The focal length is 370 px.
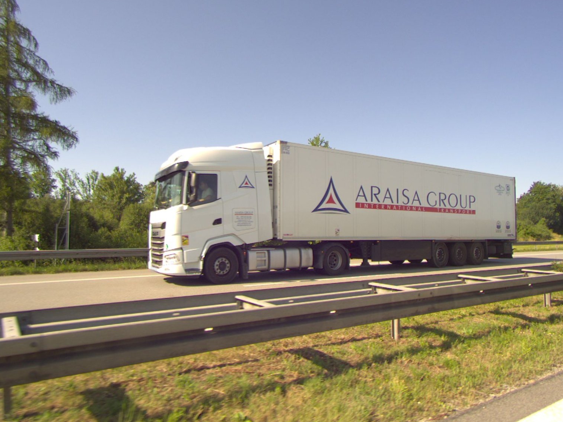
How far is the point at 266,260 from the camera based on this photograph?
10559 mm

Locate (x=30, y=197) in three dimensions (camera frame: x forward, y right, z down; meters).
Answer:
(14.41, -10.17, -0.53)

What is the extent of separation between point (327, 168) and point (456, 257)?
25.6 ft

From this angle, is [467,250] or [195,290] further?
[467,250]

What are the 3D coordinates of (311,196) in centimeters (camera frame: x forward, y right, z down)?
(1164, 95, -44)

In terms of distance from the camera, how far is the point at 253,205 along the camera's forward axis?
10482mm

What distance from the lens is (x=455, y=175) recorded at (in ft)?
52.0

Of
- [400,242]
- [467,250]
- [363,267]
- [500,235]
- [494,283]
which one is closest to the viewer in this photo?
[494,283]

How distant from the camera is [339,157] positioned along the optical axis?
40.4ft

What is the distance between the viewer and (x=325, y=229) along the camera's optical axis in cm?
1183

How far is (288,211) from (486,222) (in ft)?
35.2

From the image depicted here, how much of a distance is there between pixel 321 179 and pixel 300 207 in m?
1.20

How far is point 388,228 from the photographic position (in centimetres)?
1347

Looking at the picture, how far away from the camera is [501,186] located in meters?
17.9

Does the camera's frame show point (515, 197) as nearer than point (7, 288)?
No

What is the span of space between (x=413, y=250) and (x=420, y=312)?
10.6 metres

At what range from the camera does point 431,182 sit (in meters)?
15.0

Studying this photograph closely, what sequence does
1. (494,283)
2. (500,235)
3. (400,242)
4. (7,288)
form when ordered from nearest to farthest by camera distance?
(494,283) → (7,288) → (400,242) → (500,235)

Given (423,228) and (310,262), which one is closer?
(310,262)

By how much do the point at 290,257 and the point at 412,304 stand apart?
6890mm

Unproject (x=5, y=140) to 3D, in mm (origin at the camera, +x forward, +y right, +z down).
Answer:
(14844, -11515, -2823)

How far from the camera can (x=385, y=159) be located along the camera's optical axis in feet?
44.4

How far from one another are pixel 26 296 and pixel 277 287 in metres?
6.17
